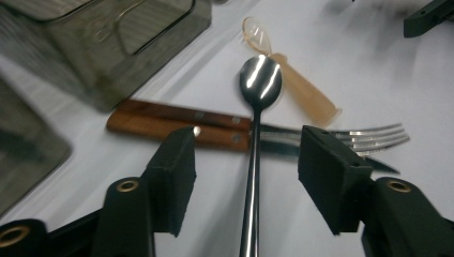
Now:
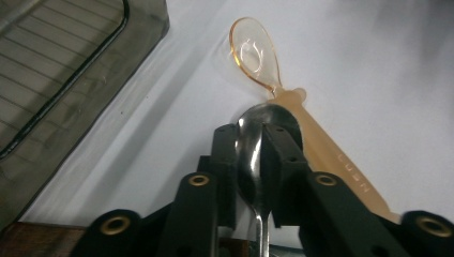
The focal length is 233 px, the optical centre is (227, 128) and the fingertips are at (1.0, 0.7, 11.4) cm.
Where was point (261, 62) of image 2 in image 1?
[261, 39]
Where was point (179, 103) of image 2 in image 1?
[212, 62]
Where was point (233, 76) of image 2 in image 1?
[244, 52]
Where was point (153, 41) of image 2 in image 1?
[201, 29]
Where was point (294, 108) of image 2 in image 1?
[281, 63]
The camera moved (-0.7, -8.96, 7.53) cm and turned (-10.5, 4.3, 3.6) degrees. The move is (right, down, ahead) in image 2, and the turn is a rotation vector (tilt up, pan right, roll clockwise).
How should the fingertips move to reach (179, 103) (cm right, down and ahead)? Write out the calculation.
In image 1: (212, 62)
Lens distortion: small
Corrected for the turn = (212, 62) rotated by (10.5, -4.3, -3.6) degrees = (187, 14)
Parallax in y = 14 - 103 = -89 px
Pixels from centre = 14 - 128 = -114 px
Depth = (focal length * move down - pixels from centre * move ahead) / parallax = (233 * (-8.96) - (-114) * 7.53) / (-89) = (-2087.68 - (-858.42)) / (-89) = -1229.26 / (-89) = 13.8 cm
Right of the camera = (x - centre x) * depth / focal length = (179 - 227) * 13.8 / 233 = -2.8 cm
Down from the camera = (y - centre y) * depth / focal length = (103 - 128) * 13.8 / 233 = -1.5 cm
Offset = (right, down, depth) - fingertips = (-2.8, -1.5, 13.8) - (1.0, 0.7, 11.4) = (-3.8, -2.2, 2.4) cm
Between the fingers? no
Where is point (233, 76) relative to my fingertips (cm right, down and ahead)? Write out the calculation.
In image 1: (244, 52)
Lens distortion: small
Corrected for the turn = (244, 52) rotated by (10.5, -4.3, -3.6) degrees = (221, 1)
Parallax in y = 1 - 76 = -75 px
Pixels from centre = 1 - 128 = -127 px
Depth = (focal length * move down - pixels from centre * move ahead) / parallax = (233 * (-8.96) - (-127) * 7.53) / (-75) = (-2087.68 - (-956.31)) / (-75) = -1131.37 / (-75) = 15.1 cm
Right of the camera = (x - centre x) * depth / focal length = (233 - 227) * 15.1 / 233 = 0.4 cm
Down from the camera = (y - centre y) * depth / focal length = (76 - 128) * 15.1 / 233 = -3.4 cm
Offset = (right, down, depth) - fingertips = (0.4, -3.4, 15.1) - (1.0, 0.7, 11.4) = (-0.6, -4.1, 3.7) cm
Between the fingers? no
